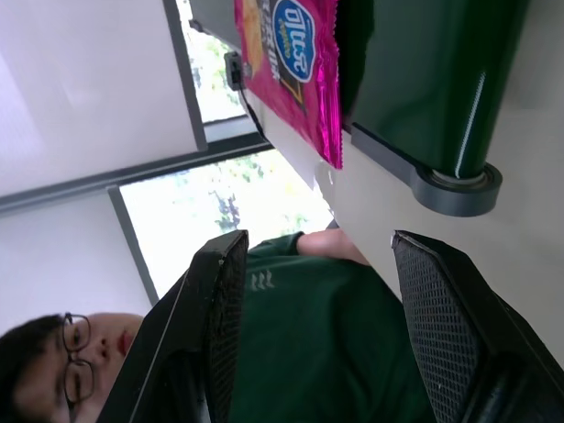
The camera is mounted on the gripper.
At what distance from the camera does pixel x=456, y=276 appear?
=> roughly 7.1 cm
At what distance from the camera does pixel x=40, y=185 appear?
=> roughly 90.8 cm
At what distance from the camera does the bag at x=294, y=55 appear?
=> roughly 19.1 cm
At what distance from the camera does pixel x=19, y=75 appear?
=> roughly 77.5 cm
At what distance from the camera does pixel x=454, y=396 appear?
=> roughly 6.6 cm
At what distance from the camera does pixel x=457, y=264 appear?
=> roughly 7.4 cm
